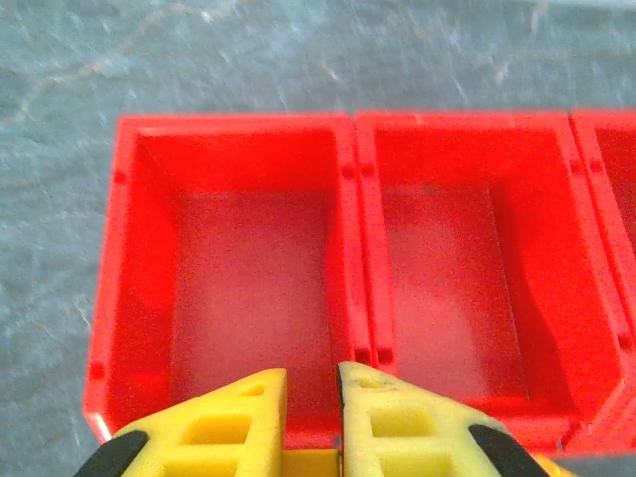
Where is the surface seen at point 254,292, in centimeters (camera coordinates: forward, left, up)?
(25.1, 3.7, -3.4)

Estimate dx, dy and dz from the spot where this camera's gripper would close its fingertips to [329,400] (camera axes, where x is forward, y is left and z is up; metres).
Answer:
(0.141, -0.009, -0.062)

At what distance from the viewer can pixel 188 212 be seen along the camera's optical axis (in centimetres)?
26.3

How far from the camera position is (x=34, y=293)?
247 millimetres

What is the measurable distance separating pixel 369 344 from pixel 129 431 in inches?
4.77

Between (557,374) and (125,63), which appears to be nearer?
(557,374)

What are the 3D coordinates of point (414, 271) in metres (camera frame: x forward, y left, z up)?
(0.261, -0.068, -0.022)

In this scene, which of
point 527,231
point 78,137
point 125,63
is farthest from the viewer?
point 125,63

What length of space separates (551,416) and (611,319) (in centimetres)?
6.0

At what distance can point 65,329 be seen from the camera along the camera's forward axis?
24.1cm

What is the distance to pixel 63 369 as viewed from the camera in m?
0.235

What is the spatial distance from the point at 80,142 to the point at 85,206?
5.1 centimetres

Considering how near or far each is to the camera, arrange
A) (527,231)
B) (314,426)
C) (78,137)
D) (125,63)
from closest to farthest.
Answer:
(314,426)
(527,231)
(78,137)
(125,63)

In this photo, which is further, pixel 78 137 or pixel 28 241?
pixel 78 137

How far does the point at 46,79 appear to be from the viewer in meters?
0.294

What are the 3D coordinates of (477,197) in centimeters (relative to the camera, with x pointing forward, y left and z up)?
(27.8, -11.7, 3.0)

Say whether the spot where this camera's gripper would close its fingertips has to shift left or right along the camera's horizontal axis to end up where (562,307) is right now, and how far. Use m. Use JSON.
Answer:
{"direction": "right", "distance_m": 0.133}

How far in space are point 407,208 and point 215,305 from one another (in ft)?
0.478

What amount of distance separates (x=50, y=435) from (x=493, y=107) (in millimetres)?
375

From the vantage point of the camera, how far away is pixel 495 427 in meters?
0.062

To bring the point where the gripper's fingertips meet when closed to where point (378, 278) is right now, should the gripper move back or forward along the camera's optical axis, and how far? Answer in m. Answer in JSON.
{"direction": "forward", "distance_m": 0.085}

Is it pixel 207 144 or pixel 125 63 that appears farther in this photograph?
pixel 125 63

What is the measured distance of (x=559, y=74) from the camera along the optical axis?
0.319m

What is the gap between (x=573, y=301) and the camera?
200mm

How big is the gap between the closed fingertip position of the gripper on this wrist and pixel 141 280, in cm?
13.6

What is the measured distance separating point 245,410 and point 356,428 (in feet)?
0.068

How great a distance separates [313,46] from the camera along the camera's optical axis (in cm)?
31.5
